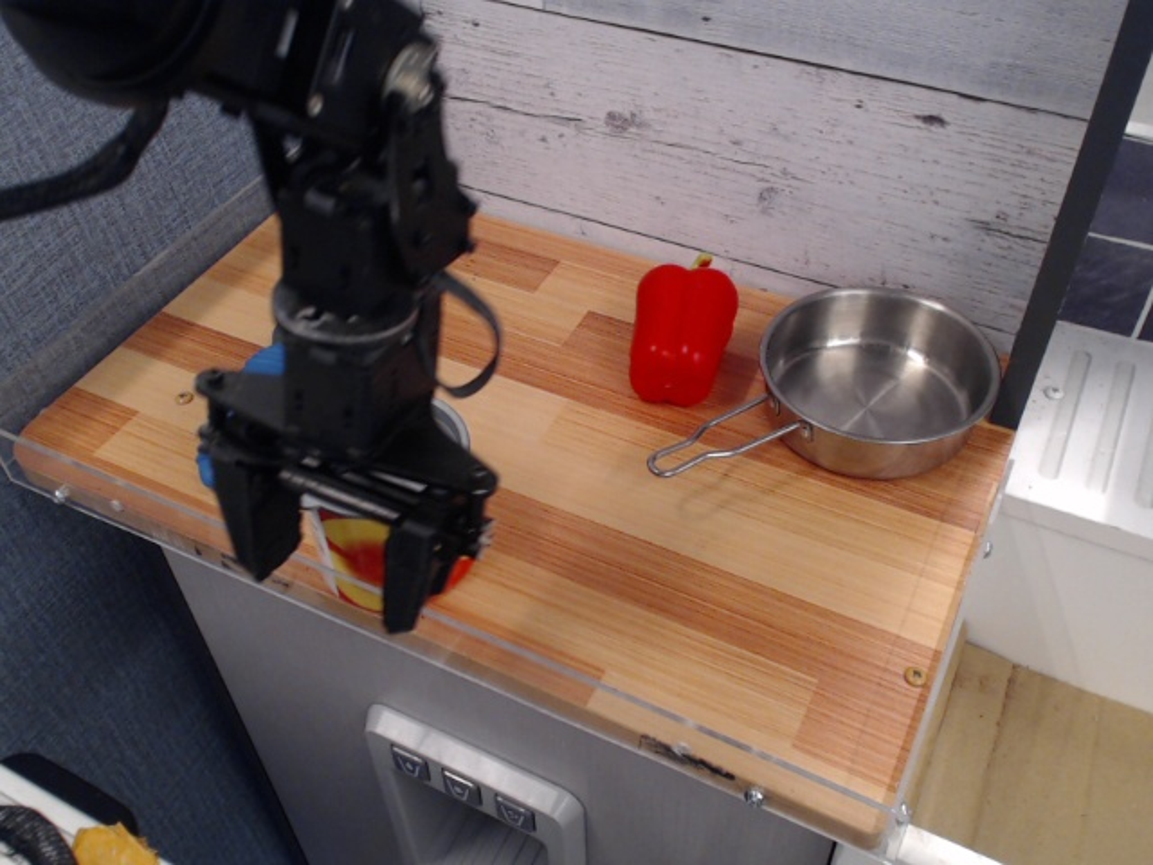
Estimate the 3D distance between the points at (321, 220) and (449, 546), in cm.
10.7
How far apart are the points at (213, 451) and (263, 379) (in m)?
0.03
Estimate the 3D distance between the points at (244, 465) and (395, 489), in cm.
4.7
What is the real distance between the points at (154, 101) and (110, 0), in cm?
2.2
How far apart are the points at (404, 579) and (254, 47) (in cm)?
17.0
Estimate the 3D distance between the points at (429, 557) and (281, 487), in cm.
6.9
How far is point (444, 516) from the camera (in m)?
0.33
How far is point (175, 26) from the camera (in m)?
0.18
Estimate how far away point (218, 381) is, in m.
0.34
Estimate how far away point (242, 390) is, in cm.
34.2
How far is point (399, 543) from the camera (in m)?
0.33
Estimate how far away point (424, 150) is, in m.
0.28
